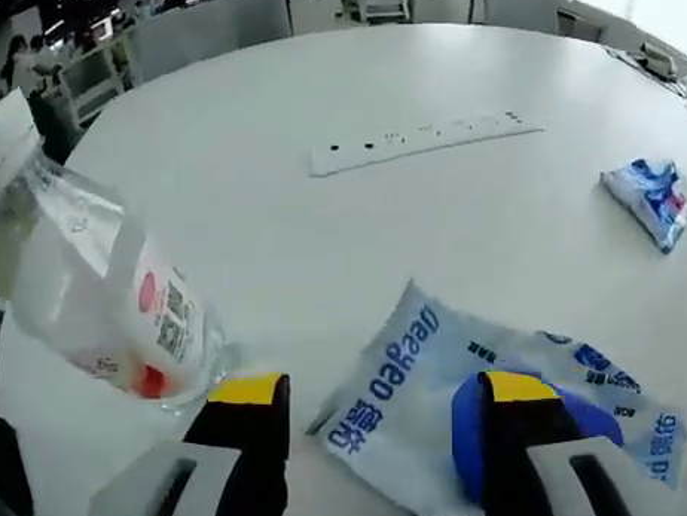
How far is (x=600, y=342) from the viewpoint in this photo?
0.150 m

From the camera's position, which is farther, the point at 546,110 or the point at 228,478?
the point at 546,110

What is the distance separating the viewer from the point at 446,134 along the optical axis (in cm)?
30.0

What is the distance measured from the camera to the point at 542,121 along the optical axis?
1.040 feet

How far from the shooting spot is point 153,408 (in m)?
0.158

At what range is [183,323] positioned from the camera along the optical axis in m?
0.105

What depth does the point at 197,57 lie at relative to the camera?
2.141 ft

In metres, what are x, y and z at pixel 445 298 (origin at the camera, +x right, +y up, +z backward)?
(0.063, -0.026, -0.189)

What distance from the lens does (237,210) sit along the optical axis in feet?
0.839

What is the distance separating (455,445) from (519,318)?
9.0cm

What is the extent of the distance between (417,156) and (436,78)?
0.223 m

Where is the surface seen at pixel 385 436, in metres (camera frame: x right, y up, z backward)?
(0.018, -0.089, -0.137)

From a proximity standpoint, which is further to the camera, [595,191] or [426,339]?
[595,191]

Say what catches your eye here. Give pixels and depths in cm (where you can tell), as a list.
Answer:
- long white strip [427,140]: 29.4 cm
- white-and-blue packet [412,405]: 14.2 cm
- clear water bottle [85,293]
- small blue tissue pack [650,200]: 18.1 cm
- round white table [345,63]: 46.2 cm

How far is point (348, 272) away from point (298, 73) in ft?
1.313

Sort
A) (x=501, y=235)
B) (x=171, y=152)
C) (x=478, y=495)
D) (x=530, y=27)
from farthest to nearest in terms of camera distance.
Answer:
(x=530, y=27)
(x=171, y=152)
(x=501, y=235)
(x=478, y=495)

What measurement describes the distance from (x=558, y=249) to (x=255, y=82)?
0.487m

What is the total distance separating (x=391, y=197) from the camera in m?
0.248
